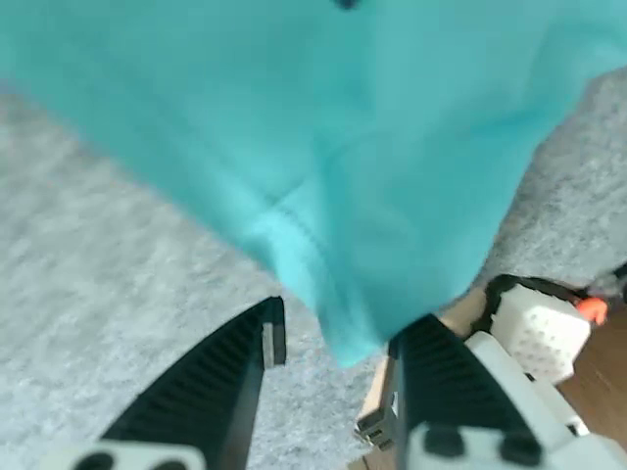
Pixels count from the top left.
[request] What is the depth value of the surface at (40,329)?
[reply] Seen from the camera, the surface at (40,329) lies at a depth of 16 centimeters.
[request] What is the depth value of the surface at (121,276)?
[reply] Seen from the camera, the surface at (121,276) lies at a depth of 15 centimeters.
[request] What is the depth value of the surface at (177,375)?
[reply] Seen from the camera, the surface at (177,375) lies at a depth of 10 centimeters.
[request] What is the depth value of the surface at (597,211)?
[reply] Seen from the camera, the surface at (597,211) lies at a depth of 22 centimeters.
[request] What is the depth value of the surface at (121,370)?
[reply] Seen from the camera, the surface at (121,370) lies at a depth of 19 centimeters.
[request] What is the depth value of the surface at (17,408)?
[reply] Seen from the camera, the surface at (17,408) lies at a depth of 19 centimeters.
